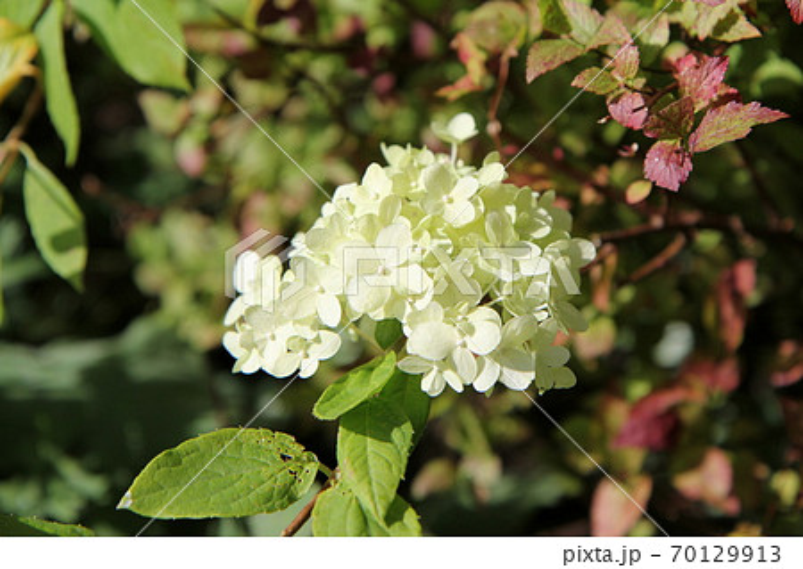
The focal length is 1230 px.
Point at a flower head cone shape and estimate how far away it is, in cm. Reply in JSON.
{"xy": [423, 275], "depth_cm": 50.0}
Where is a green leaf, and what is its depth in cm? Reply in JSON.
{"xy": [223, 477], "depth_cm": 52.3}
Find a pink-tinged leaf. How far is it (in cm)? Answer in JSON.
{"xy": [730, 123], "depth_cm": 51.1}
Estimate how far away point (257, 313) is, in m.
0.53
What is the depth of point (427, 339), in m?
0.50
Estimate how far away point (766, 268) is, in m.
0.78
